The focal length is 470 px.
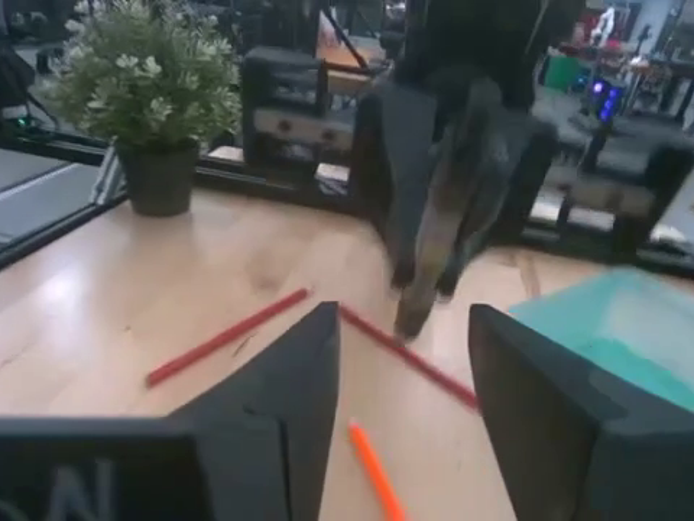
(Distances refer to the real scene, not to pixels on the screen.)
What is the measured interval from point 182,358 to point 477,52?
276 millimetres

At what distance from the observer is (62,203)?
1.771 ft

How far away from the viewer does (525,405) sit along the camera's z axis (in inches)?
3.04

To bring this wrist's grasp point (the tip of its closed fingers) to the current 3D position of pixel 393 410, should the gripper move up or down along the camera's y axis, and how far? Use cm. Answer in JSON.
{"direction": "down", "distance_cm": 8.5}

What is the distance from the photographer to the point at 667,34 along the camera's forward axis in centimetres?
461.2

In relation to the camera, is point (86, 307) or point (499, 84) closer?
point (499, 84)

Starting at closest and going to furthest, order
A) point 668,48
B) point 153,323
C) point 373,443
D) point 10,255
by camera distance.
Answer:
point 373,443 < point 153,323 < point 10,255 < point 668,48

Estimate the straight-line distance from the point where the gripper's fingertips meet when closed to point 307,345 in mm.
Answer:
32

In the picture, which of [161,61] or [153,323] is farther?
[161,61]

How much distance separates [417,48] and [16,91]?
2.246 ft

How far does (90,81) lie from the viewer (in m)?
0.446

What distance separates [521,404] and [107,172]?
0.593m

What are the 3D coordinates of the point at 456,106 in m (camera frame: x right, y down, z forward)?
(0.045, -0.063, 0.190)

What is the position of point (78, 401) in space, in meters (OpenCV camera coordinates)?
(-0.170, 0.089, 0.300)

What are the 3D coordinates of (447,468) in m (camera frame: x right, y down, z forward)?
(0.061, 0.127, 0.285)

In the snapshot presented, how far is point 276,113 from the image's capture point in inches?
8.37

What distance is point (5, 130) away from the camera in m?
0.669

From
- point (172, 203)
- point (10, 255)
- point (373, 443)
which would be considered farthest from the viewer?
point (172, 203)

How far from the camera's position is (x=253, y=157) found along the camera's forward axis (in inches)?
9.10

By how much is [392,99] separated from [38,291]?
0.364 metres

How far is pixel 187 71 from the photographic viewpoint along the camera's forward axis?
46.1 centimetres

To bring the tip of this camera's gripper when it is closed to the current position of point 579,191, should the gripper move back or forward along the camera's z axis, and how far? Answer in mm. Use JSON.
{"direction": "forward", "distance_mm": 90}

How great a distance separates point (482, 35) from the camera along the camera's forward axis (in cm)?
18.9

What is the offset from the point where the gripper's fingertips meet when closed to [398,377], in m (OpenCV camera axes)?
(0.026, 0.069, 0.245)

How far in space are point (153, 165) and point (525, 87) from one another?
16.67 inches

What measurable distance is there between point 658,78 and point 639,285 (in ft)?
18.522

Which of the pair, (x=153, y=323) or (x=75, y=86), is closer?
(x=153, y=323)
